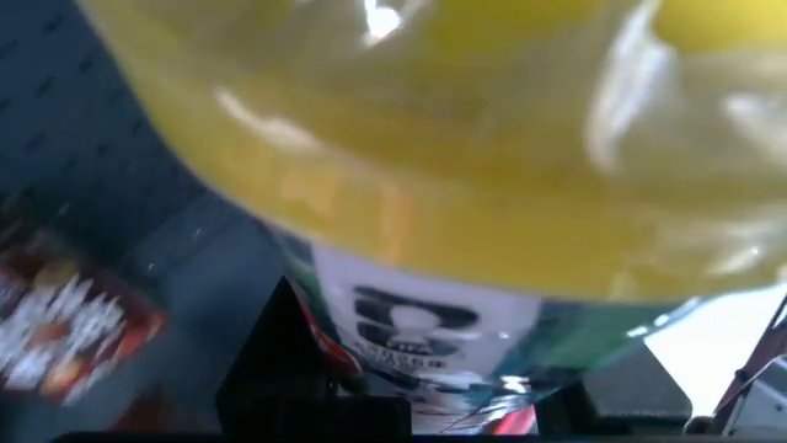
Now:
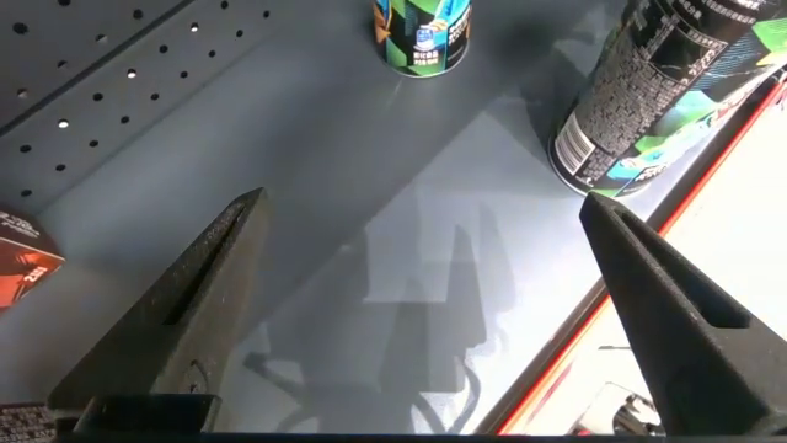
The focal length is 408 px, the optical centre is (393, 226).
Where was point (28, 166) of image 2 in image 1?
[153, 255]
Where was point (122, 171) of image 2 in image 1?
[211, 257]
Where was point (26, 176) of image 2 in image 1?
[150, 262]
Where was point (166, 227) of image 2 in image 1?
[245, 298]
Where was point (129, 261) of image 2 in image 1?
[219, 323]
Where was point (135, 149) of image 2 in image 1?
[220, 241]
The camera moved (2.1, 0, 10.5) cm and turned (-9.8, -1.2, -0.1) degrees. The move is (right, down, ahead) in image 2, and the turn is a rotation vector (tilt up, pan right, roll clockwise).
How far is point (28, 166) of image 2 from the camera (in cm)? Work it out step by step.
Same point in image 1: (153, 255)
Lens distortion: small
With the camera's turn undone = (153, 255) rotated by (9.8, 1.2, 0.1) degrees = (164, 185)
Parallax in x = 164 - 28 = 136 px
Pixels from centre = 164 - 393 = -229 px
Depth = (focal length · move right - pixels from centre · move ahead) / parallax = (408 · 2.1 - (-229) · 10.5) / 136 = (856.8 - (-2404.5)) / 136 = 3261.3 / 136 = 24.0 cm
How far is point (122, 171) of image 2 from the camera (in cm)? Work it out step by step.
Same point in image 1: (211, 257)
Lens distortion: small
With the camera's turn undone = (211, 257) rotated by (9.8, 1.2, 0.1) degrees = (221, 187)
Parallax in x = 221 - 122 = 99 px
Pixels from centre = 221 - 393 = -172 px
Depth = (focal length · move right - pixels from centre · move ahead) / parallax = (408 · 2.1 - (-172) · 10.5) / 99 = (856.8 - (-1806)) / 99 = 2662.8 / 99 = 26.9 cm
